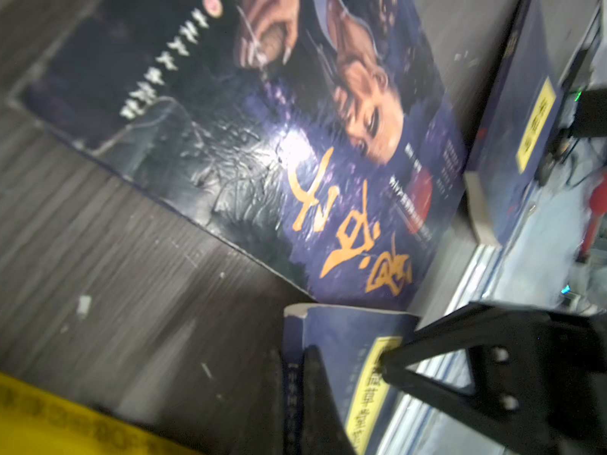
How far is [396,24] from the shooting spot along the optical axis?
0.407ft

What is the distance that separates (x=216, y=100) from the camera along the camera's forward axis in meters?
0.08

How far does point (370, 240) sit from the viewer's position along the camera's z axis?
14.2 cm

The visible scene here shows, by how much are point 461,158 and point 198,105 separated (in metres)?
0.19

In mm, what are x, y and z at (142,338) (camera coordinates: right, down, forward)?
(-61, 39, 94)

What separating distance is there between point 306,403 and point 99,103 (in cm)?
8.8

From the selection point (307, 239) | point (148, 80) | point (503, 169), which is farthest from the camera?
point (503, 169)

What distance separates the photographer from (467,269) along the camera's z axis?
0.28 metres

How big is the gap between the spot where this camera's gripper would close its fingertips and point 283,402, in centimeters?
2.4

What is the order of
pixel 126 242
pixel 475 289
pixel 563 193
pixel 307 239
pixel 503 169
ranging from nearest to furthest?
pixel 126 242, pixel 307 239, pixel 503 169, pixel 475 289, pixel 563 193

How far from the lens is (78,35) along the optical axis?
54 millimetres

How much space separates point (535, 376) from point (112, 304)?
0.19 meters

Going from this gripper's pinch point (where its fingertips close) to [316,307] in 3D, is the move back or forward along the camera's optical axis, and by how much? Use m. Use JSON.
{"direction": "forward", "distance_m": 0.018}

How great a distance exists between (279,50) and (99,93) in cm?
5.8

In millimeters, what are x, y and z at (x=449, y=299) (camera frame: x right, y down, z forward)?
(145, 67, 266)

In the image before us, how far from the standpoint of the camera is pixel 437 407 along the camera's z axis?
155mm

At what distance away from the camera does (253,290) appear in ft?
0.40

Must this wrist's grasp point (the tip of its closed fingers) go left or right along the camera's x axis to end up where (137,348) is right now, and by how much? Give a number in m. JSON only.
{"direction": "left", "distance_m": 0.057}

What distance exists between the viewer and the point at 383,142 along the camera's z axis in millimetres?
134

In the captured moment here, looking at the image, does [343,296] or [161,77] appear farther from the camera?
[343,296]

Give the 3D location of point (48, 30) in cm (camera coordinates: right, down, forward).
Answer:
(-6.9, -5.0, 6.3)

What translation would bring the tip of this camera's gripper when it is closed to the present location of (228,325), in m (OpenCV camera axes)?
(-0.029, -0.005, 0.021)

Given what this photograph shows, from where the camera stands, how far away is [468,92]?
208 millimetres

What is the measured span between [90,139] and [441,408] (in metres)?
0.20

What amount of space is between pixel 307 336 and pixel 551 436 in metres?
0.14

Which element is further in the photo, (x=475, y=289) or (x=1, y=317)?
(x=475, y=289)
